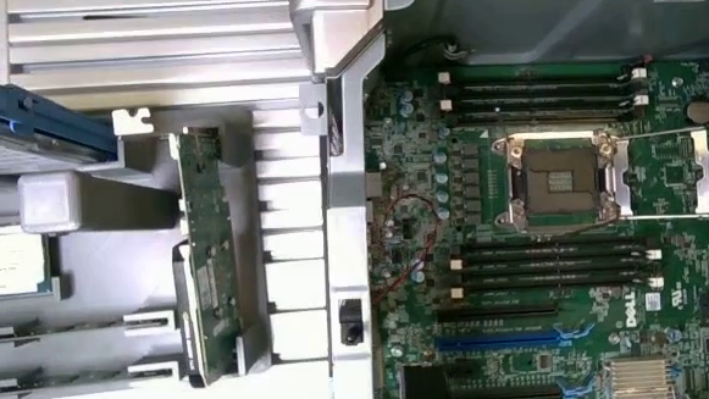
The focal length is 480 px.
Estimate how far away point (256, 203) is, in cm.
37.4
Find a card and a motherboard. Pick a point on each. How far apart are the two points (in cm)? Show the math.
Card: at (206, 258), depth ≈ 30.1 cm
Motherboard: at (680, 186), depth ≈ 37.0 cm
Difference across the image ≈ 34.5 cm
Depth difference = 37.0 − 30.1 = 6.9 cm
Distance = √(difference across the image² + depth difference²) = √(34.5² + 6.9²) = 35.2 cm
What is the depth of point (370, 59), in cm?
22.7
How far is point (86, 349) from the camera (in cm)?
35.4
